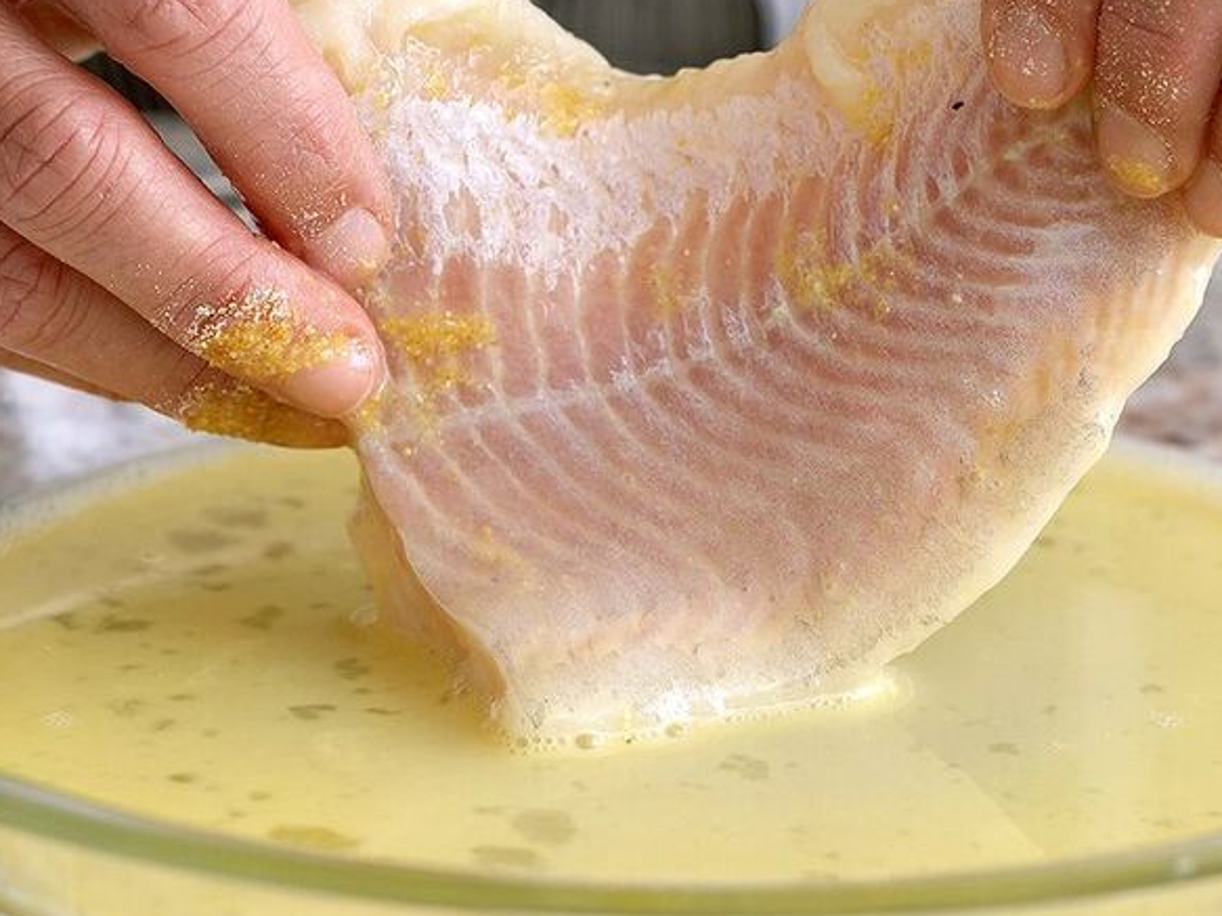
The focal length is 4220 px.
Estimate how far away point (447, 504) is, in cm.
51.3
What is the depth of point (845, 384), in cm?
51.4
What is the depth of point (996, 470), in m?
0.51
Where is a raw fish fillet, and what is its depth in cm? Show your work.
Location: (724, 338)
Endpoints: (363, 416), (1210, 263)
Apparent size = √((1210 - 363)² + (416 - 263)²) = 861 px
Physical size ≈ 10.5 cm
Depth = focal length × physical size / apparent size = 4220 × 10.5 / 861 = 51.5 cm
